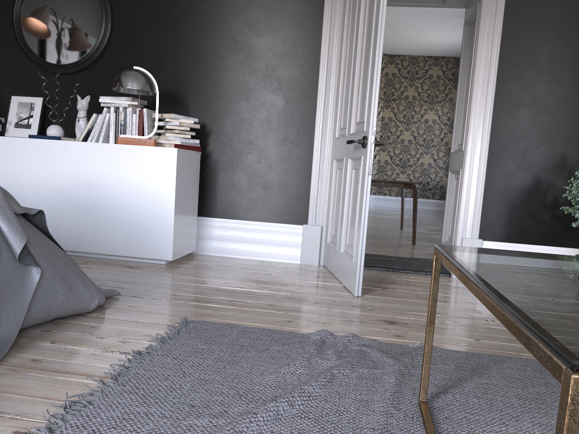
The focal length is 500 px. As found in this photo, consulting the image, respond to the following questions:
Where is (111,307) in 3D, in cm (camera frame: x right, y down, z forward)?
(-93, 42, 262)

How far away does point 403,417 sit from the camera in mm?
1621

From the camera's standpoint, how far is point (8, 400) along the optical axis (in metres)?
1.56

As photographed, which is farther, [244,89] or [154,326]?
[244,89]

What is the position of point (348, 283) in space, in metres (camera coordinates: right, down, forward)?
(0.40, 0.39, 3.39)

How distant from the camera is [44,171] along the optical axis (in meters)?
3.83

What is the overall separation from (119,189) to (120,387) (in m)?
2.35

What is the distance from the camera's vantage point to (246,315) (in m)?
2.64

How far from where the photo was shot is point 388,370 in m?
1.99

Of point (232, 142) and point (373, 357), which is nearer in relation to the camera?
point (373, 357)

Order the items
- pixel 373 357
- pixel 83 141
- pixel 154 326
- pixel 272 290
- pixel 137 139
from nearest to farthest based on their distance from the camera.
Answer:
1. pixel 373 357
2. pixel 154 326
3. pixel 272 290
4. pixel 137 139
5. pixel 83 141

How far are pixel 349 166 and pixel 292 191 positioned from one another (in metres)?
0.79

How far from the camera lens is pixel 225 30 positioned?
4193mm

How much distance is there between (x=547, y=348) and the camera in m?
0.67

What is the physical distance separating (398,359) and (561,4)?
3.26m

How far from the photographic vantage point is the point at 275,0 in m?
4.11

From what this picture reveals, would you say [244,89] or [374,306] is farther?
[244,89]

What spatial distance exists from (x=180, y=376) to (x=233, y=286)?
1461mm

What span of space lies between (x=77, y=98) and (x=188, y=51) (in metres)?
1.09

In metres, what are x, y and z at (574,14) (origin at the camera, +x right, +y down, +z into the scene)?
(2.17, -1.62, 3.82)

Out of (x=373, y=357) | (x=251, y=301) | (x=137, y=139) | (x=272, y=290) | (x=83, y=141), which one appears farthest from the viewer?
(x=83, y=141)

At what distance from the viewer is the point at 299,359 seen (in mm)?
2010

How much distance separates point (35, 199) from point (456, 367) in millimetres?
3287
